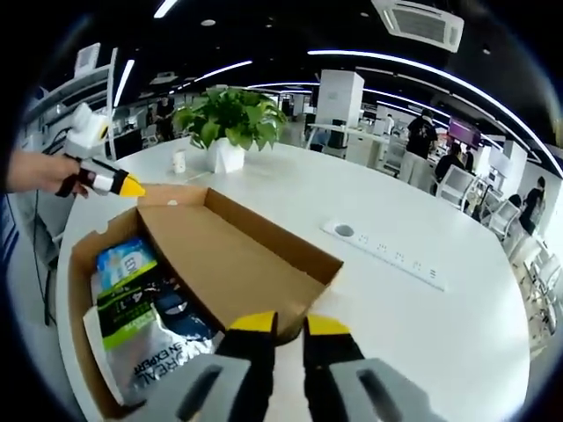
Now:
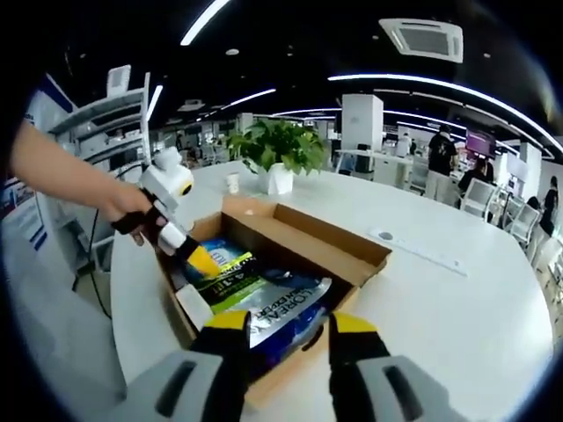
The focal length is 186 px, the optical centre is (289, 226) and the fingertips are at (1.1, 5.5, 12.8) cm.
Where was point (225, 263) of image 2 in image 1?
[135, 272]
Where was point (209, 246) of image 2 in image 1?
[126, 249]
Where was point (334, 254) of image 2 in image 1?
[269, 263]
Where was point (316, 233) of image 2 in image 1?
[250, 231]
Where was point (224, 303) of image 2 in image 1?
[115, 337]
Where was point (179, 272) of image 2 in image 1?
[97, 281]
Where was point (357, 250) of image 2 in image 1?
[300, 258]
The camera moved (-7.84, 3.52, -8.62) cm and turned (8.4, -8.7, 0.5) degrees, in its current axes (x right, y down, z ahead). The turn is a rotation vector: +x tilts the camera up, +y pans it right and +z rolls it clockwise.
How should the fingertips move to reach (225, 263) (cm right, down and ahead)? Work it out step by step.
Match in image 1: (135, 272)
Lens distortion: too large to triangulate
Estimated depth ~ 29.3 cm
Right of the camera ~ -10.6 cm
Down from the camera ~ 6.2 cm
Offset = (right, down, depth) - fingertips = (-10.6, 6.2, 29.3) - (1.1, 5.5, 12.8) = (-11.7, 0.7, 16.5) cm
Would closing now pinch that exact spot? no
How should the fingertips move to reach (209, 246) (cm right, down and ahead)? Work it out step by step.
Match in image 1: (126, 249)
Lens distortion: too large to triangulate
Estimated depth ~ 33.3 cm
Right of the camera ~ -15.3 cm
Down from the camera ~ 3.9 cm
Offset = (right, down, depth) - fingertips = (-15.3, 3.9, 33.3) - (1.1, 5.5, 12.8) = (-16.4, -1.6, 20.5) cm
Would closing now pinch that exact spot? no
